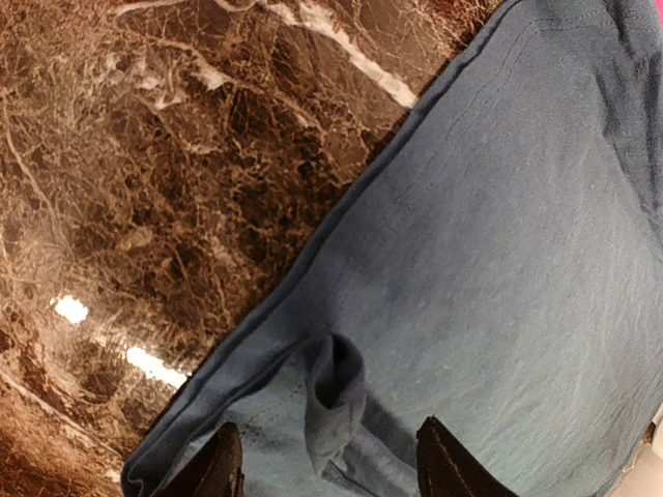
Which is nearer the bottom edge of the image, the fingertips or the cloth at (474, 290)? The fingertips.
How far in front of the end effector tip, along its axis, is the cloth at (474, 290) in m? 0.063 m.
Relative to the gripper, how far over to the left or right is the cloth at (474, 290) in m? Right 0.063 m.
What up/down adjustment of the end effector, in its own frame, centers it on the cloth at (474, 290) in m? Up 0.012 m.
